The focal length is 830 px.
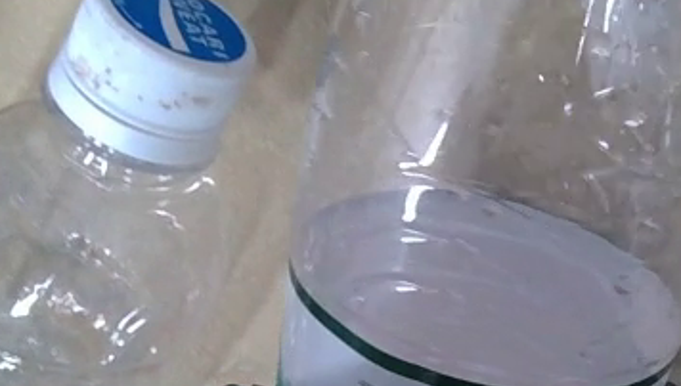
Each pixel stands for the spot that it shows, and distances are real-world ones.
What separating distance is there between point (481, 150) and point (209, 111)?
0.05 metres

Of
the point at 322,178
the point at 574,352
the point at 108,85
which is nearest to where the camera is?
the point at 574,352

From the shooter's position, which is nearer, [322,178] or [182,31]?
[182,31]

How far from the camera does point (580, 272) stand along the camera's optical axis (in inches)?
4.40

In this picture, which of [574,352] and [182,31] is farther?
[182,31]

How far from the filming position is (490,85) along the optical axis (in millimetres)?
155

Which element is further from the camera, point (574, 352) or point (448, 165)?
point (448, 165)

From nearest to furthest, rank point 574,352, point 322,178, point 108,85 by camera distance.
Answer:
1. point 574,352
2. point 108,85
3. point 322,178

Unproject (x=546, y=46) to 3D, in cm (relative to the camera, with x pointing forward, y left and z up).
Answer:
(14.7, -3.7, 2.6)

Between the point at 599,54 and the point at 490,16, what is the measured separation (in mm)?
22

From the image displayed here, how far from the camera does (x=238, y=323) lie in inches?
8.25

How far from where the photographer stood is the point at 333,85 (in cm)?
17.5

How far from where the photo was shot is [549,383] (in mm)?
102

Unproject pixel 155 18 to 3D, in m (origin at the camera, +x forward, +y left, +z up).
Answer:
(0.149, 0.030, 0.029)

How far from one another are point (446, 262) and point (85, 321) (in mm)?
99

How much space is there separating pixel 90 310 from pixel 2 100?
0.08 metres

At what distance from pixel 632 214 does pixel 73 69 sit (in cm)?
10.0

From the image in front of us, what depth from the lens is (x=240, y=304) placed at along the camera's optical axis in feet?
0.68

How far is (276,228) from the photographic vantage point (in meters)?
0.19

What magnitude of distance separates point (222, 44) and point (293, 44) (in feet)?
0.09

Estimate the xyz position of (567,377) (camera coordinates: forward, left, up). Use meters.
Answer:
(0.102, -0.029, -0.024)

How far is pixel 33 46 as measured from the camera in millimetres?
223

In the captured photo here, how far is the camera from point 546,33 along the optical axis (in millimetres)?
146
